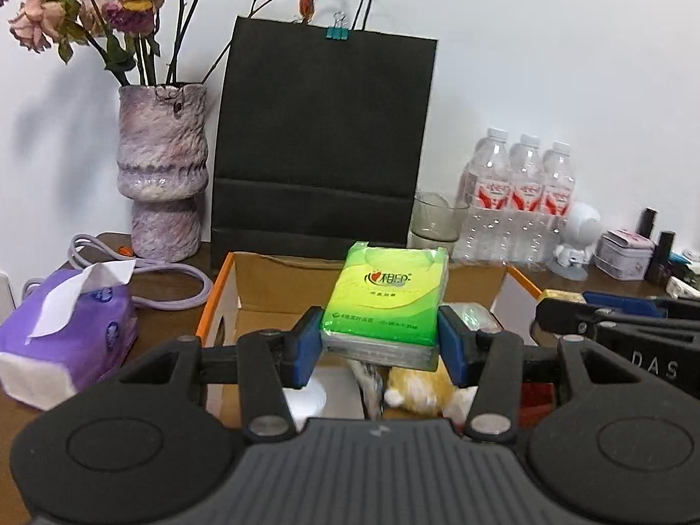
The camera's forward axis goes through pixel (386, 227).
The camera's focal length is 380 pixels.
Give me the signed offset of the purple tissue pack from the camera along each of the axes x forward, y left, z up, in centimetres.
20.3, 21.7, -9.7
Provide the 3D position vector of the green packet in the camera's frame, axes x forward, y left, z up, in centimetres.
15.3, -0.3, -2.9
